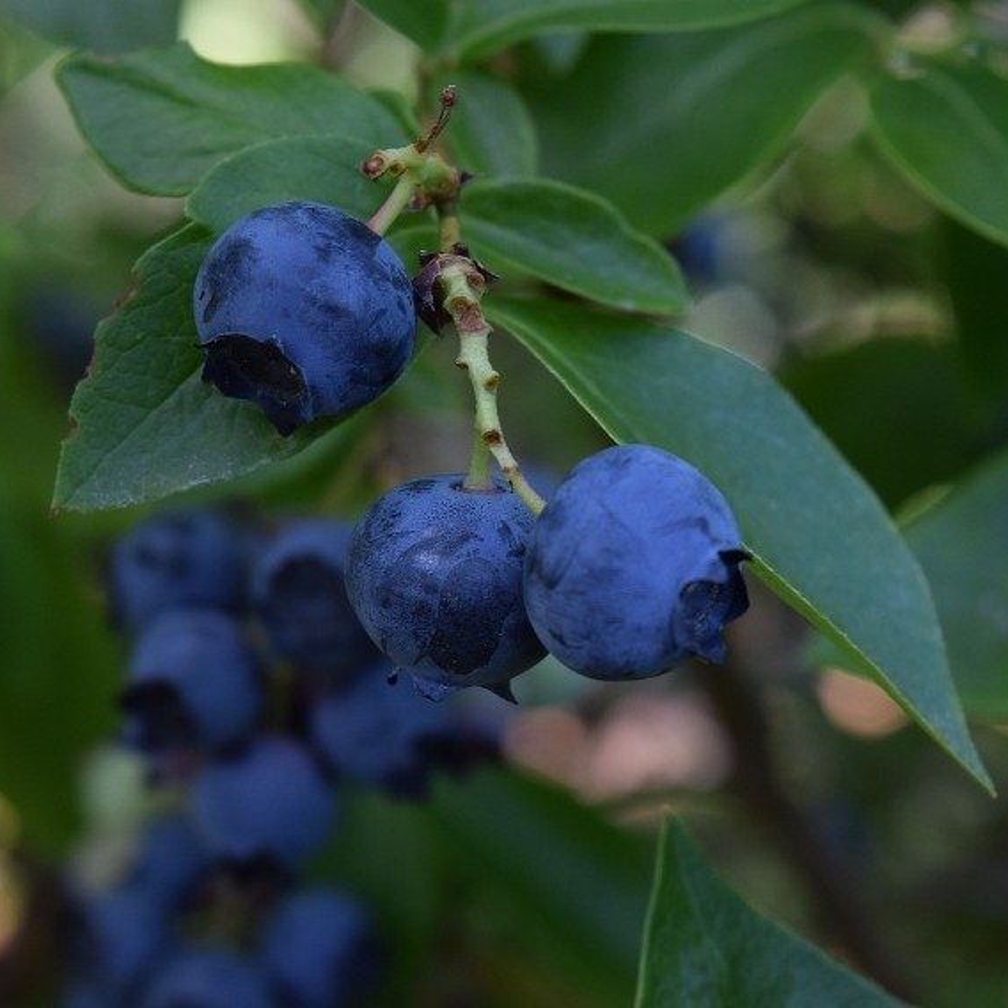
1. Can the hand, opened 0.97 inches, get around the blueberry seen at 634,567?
Yep.
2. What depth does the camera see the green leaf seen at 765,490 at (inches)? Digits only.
5.6
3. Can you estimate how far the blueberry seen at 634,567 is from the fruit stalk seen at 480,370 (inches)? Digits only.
0.6
